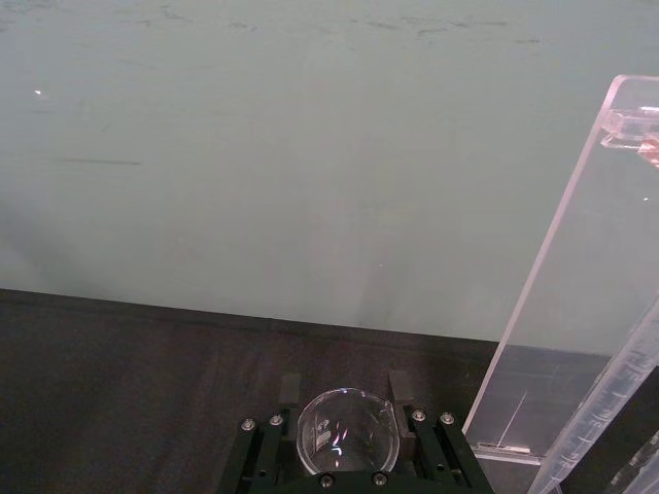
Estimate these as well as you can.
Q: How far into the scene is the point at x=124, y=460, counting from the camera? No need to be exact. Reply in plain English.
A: Along the camera's viewing axis, the point at x=124, y=460 is 207 millimetres out.
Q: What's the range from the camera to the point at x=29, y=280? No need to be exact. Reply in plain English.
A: From the lens, the point at x=29, y=280 is about 701 millimetres away.
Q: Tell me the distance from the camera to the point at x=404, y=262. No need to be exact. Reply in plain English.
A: Relative to the camera, the point at x=404, y=262 sits at a depth of 584 millimetres.
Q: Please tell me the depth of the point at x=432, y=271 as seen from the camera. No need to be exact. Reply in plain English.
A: The point at x=432, y=271 appears at a camera distance of 586 millimetres.
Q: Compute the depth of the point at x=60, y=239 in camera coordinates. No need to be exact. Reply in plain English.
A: From the look of it, the point at x=60, y=239 is 629 millimetres from the camera.
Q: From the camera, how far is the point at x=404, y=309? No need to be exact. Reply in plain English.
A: In this image, the depth of the point at x=404, y=309 is roughly 647 millimetres.
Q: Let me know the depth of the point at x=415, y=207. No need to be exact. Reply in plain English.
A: In this image, the depth of the point at x=415, y=207 is roughly 521 millimetres.
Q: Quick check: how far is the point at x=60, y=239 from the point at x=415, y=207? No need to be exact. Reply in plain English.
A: Going straight from the point at x=60, y=239 to the point at x=415, y=207 covers 543 millimetres.
